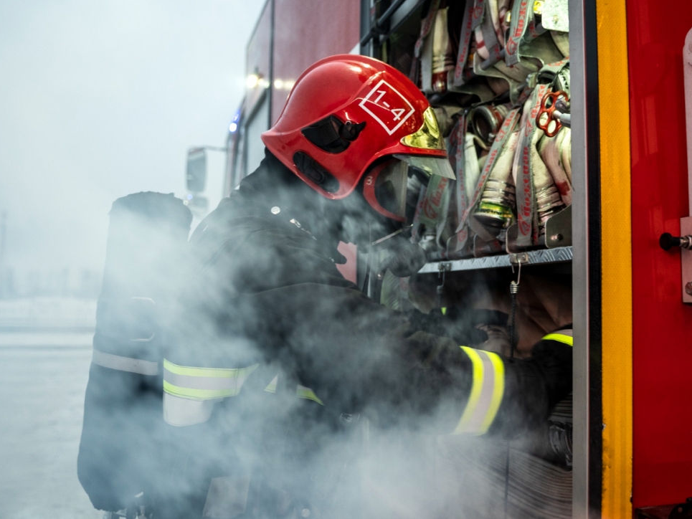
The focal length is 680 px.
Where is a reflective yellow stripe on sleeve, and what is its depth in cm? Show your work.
Location: (204, 381)
Endpoints: (165, 381), (257, 368)
Span in pixels = sqrt((257 - 165)^2 + (381 - 368)^2) = 93 px
True span ≈ 14.9 cm
Depth = focal length * true span / span in pixels = 680 * 14.9 / 93 = 108.9 cm
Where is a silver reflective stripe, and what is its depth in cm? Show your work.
Location: (482, 392)
Endpoints: (475, 434), (490, 352)
Span in pixels = sqrt((490 - 475)^2 + (434 - 352)^2) = 83 px
True span ≈ 12.6 cm
Depth = focal length * true span / span in pixels = 680 * 12.6 / 83 = 103.2 cm
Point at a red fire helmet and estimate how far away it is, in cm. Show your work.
Location: (355, 128)
Endpoints: (276, 121), (440, 135)
Span in pixels = sqrt((440 - 276)^2 + (135 - 121)^2) = 165 px
True span ≈ 32.6 cm
Depth = focal length * true span / span in pixels = 680 * 32.6 / 165 = 134.4 cm
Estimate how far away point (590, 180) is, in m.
0.92
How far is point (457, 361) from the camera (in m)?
1.02
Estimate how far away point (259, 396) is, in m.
1.18
